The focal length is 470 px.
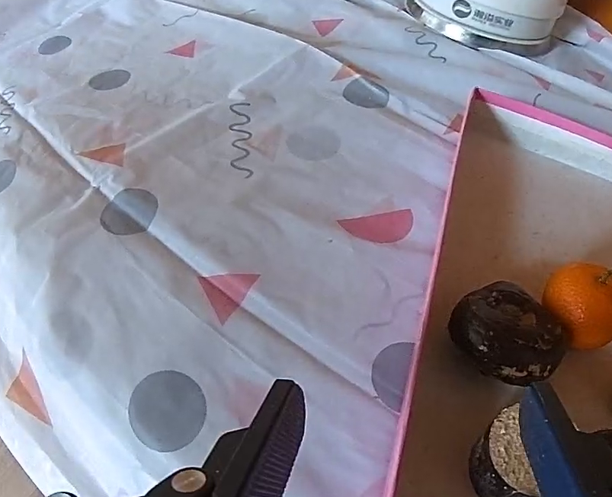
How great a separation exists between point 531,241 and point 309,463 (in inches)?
6.16

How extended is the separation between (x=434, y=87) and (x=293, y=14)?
0.154 m

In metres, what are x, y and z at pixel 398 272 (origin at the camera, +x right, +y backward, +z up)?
(0.041, -0.206, -0.011)

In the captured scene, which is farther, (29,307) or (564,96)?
(564,96)

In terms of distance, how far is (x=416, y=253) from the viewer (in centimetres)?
21.5

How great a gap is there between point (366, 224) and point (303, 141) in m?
0.071

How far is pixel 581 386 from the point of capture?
0.169 m

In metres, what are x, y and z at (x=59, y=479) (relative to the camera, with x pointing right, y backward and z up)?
(-0.110, -0.161, -0.092)

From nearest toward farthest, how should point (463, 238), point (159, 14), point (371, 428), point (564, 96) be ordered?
point (371, 428) < point (463, 238) < point (564, 96) < point (159, 14)

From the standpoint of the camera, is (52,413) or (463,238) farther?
(463,238)

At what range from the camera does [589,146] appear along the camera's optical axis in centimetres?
25.8

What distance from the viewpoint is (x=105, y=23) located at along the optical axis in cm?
36.5

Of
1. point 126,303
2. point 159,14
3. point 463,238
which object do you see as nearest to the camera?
point 126,303

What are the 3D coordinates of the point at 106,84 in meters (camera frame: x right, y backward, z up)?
(-0.146, -0.296, 0.113)

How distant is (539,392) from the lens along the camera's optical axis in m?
0.095

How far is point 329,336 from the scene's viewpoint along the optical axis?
0.183 metres

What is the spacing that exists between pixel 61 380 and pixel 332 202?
15.3 centimetres

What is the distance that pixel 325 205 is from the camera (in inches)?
9.11

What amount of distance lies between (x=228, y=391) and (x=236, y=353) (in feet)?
0.052

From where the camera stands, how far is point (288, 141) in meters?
0.263

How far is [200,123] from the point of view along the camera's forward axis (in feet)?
0.883

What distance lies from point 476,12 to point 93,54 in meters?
0.325

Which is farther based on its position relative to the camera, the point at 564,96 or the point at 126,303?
the point at 564,96
